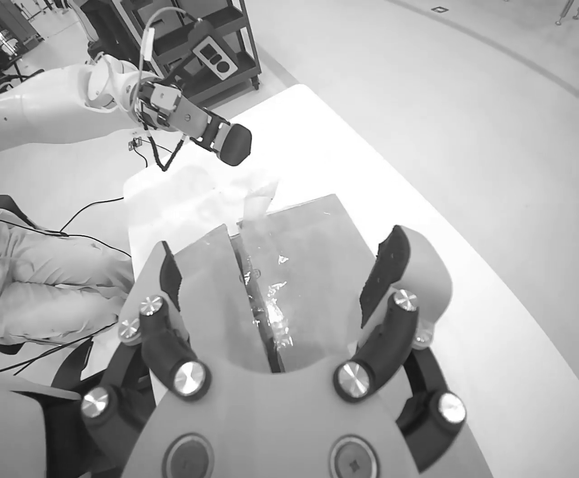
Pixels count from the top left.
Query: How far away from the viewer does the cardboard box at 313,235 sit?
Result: 0.236 meters
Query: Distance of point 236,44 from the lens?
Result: 1.587 meters
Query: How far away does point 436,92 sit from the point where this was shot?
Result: 1.315 meters
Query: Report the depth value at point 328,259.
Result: 0.223 meters
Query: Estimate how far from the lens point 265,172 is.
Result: 0.501 meters
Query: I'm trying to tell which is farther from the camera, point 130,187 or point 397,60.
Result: Point 397,60
